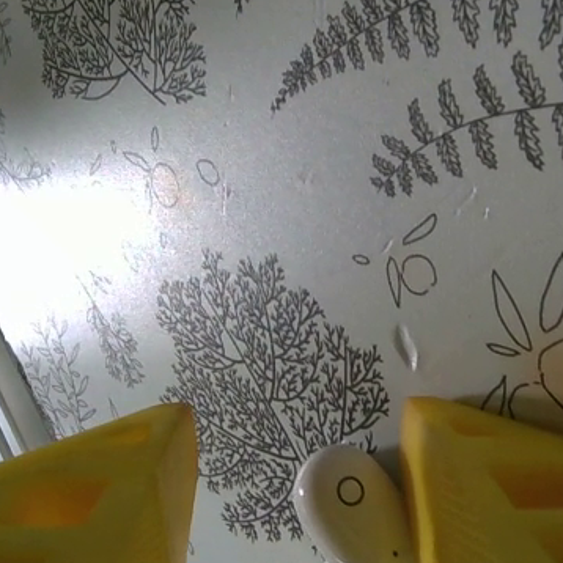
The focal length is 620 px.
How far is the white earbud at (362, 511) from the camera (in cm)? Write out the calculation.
Real size ≈ 1.6 cm
Edge pixels: (302, 524), (402, 503)
Size in pixels = sqrt((402 - 302)^2 + (524 - 503)^2) = 102 px
Distance = focal length * real size / size in pixels = 620 * 1.6 / 102 = 9.7 cm
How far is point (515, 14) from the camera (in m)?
0.07
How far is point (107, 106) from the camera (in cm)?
13.2
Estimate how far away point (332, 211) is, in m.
0.10
